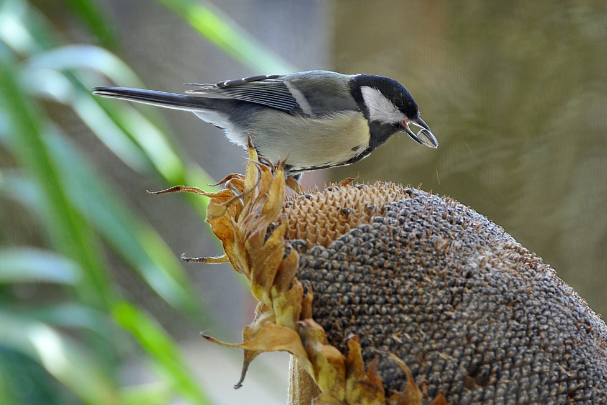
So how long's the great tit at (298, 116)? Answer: About 5 inches.
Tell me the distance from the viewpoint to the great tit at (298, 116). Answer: About 18 inches.
